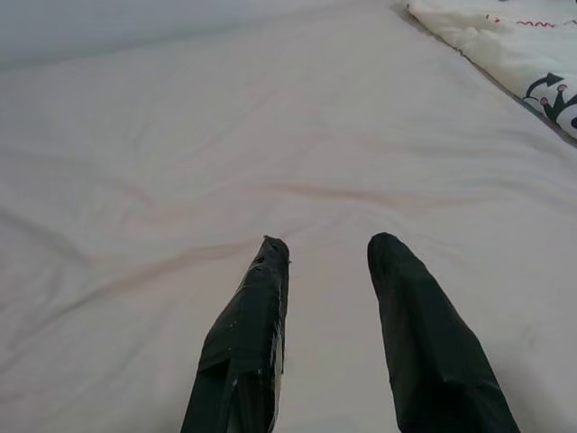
Along the camera's viewing axis, the spot at [504, 150] is 19.6 inches out.
Relative to the camera, the spot at [391, 271] sits at a depth of 3.4 inches.
The actual distance between the spot at [504, 150] and the spot at [171, 121] is close to 18.9 inches.
The spot at [190, 276] has a depth from the camera of 15.4 inches.
The spot at [190, 276] and the spot at [391, 271] sit about 13.2 inches from each other.
